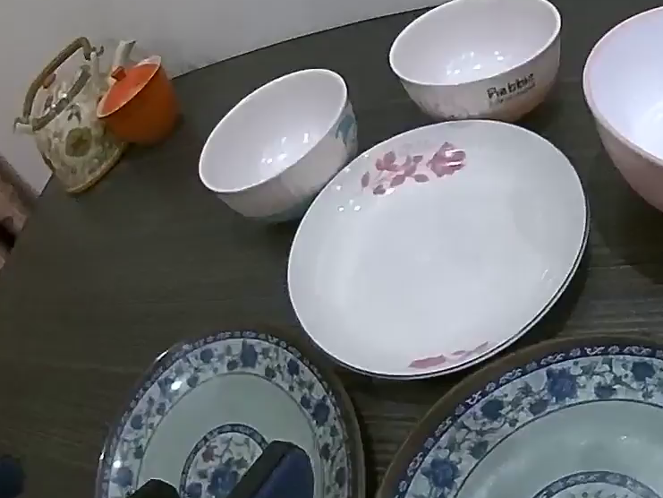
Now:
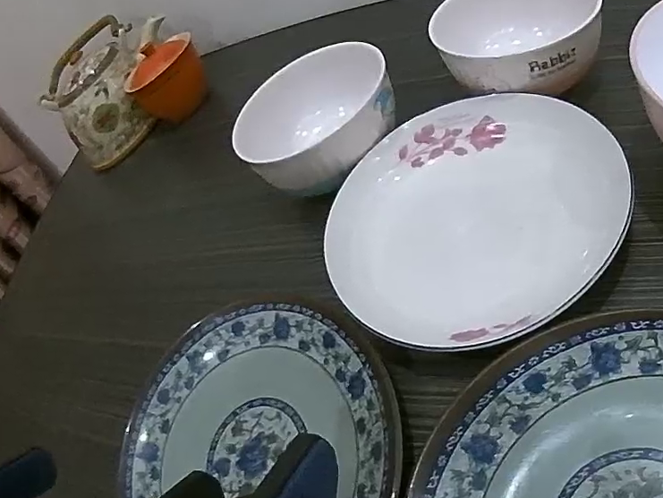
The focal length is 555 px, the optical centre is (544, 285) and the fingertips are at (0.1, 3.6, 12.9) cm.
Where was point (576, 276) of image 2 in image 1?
[533, 302]
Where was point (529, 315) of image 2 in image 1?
[486, 342]
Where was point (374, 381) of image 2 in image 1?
[337, 408]
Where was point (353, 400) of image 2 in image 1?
[317, 427]
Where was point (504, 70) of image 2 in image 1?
[462, 97]
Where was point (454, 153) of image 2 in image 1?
[415, 180]
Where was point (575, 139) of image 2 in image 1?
[532, 165]
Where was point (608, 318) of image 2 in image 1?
[564, 344]
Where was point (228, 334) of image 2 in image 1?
[197, 361]
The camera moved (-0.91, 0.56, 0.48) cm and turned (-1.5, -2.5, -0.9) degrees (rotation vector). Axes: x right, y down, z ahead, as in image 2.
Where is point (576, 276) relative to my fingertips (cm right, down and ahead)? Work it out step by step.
Match in image 1: (533, 302)
Lens distortion: small
Corrected for the turn = (533, 302) rotated by (1.5, 2.5, 0.9) degrees = (557, 287)
Shift in x = 557 - 576 = -19 px
Pixels from centre = 557 - 544 = 13 px
Depth = (focal length * move right - pixels from centre * move ahead) / shift = (555 * (-0.91) - 13 * 0.48) / (-19) = (-505.05 - 6.24) / (-19) = -511.29 / (-19) = 26.9 cm
Right of the camera = (x - centre x) * depth / focal length = (576 - 544) * 26.9 / 555 = 1.6 cm
Down from the camera = (y - centre y) * depth / focal length = (276 - 285) * 26.9 / 555 = -0.4 cm
Offset = (right, down, depth) - fingertips = (1.6, -0.4, 26.9) - (0.1, 3.6, 12.9) = (1.5, -4.0, 14.0) cm
If I closed now, would that point be between the fingertips? no
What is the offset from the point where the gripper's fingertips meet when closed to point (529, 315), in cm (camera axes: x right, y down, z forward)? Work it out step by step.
Match in image 1: (486, 342)
Lens distortion: small
Corrected for the turn = (486, 342) rotated by (1.5, 2.5, 0.9) degrees = (510, 326)
Shift in x = 510 - 529 = -19 px
Pixels from centre = 510 - 544 = -34 px
Depth = (focal length * move right - pixels from centre * move ahead) / shift = (555 * (-0.91) - (-34) * 0.48) / (-19) = (-505.05 - (-16.32)) / (-19) = -488.73 / (-19) = 25.7 cm
Right of the camera = (x - centre x) * depth / focal length = (529 - 544) * 25.7 / 555 = -0.7 cm
Down from the camera = (y - centre y) * depth / focal length = (315 - 285) * 25.7 / 555 = 1.4 cm
Offset = (right, down, depth) - fingertips = (-0.7, 1.4, 25.7) - (0.1, 3.6, 12.9) = (-0.8, -2.2, 12.8) cm
If I closed now, would that point be between the fingertips? no
